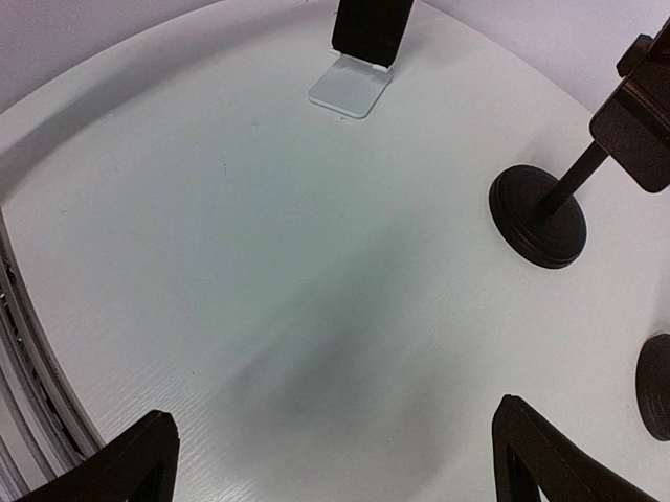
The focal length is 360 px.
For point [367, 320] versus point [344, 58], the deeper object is point [344, 58].
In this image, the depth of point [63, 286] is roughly 23.3cm.
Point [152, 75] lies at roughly 35.8cm from the camera.
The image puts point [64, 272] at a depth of 23.8cm.
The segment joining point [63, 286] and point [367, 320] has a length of 24.1cm.
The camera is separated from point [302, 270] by 26.2cm.
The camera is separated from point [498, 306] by 26.3cm.
